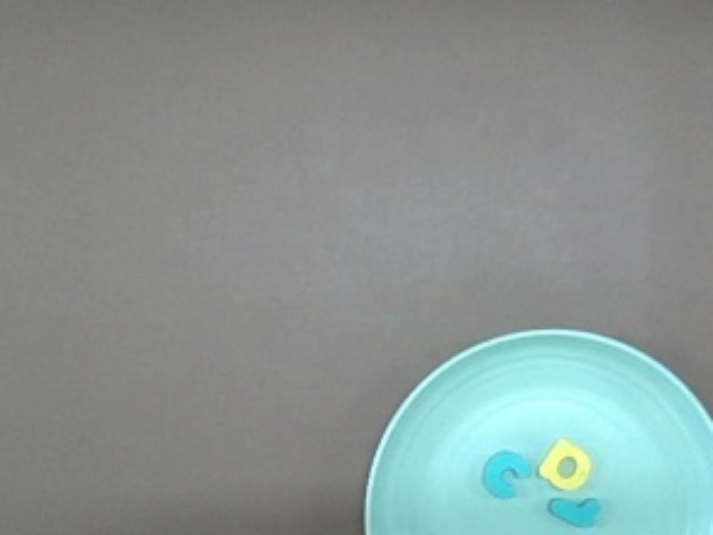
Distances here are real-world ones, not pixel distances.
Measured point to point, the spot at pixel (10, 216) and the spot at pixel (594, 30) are 13.8 inches apart.
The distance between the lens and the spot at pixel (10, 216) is 21.8 inches.
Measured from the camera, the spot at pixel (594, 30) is 21.2 inches away.
